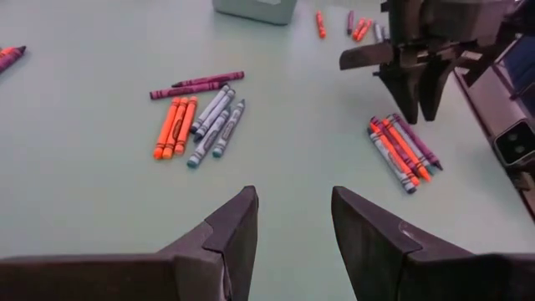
[request] Suppose a hand passes sideways just in front of the lens, blocking the purple crayon at (x=433, y=160) earlier than the orange crayon at (x=192, y=104). From which side, right or left, did it enter?
A: left
B: right
[reply] B
[request] If the goal is to get the pink crayon at (x=159, y=94) nearer the photo's vertical midline, should I tap its right or left side?
A: right
B: left
[reply] B
[request] From the middle of the image, which direction, left or right, should a sideways sweep go so that it meets the pink crayon at (x=159, y=94) on its way to the border?
A: right
B: left
[reply] B
[request] If the photo were mistakenly rotated 180 degrees and then flipped left-to-right, which side of centre would the purple crayon at (x=433, y=160) be on, right or left?
A: left
B: right
[reply] B
